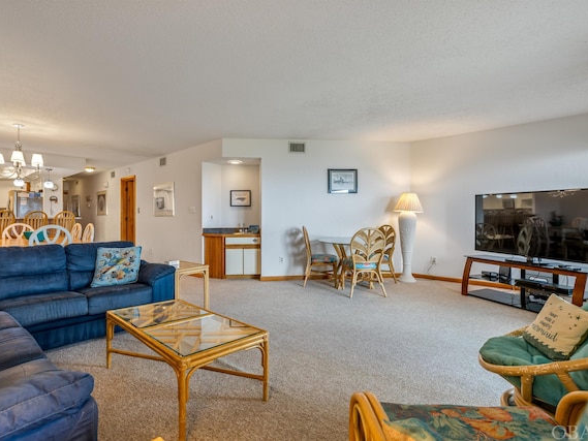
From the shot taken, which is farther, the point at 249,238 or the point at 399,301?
the point at 249,238

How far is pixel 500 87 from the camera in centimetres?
327

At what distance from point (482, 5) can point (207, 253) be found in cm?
485

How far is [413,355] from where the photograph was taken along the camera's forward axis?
2.54 m

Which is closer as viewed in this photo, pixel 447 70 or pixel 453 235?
pixel 447 70

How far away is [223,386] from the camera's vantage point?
2006 millimetres

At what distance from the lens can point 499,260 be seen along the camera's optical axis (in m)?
4.24

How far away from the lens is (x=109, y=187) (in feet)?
26.7

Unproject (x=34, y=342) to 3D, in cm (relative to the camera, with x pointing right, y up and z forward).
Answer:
(-140, -66, 165)

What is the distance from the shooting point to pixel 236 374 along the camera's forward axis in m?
2.02

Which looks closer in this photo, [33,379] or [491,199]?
[33,379]

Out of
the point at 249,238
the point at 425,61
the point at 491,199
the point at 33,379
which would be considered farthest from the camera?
the point at 249,238

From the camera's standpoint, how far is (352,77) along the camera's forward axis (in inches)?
117

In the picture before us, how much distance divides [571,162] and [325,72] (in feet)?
11.8

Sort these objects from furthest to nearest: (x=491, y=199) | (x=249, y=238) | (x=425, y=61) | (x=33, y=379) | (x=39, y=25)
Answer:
(x=249, y=238) > (x=491, y=199) > (x=425, y=61) > (x=39, y=25) > (x=33, y=379)

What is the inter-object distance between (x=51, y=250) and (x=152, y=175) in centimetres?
420

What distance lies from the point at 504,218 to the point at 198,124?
4350 mm

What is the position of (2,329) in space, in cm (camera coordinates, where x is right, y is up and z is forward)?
(-169, -63, 176)

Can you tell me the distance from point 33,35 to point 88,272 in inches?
77.8

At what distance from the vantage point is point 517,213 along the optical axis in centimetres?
426

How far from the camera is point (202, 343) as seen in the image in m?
1.74

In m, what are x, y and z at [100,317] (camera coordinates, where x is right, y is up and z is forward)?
(-1.65, -0.83, 2.64)

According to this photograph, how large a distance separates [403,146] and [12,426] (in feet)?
19.0
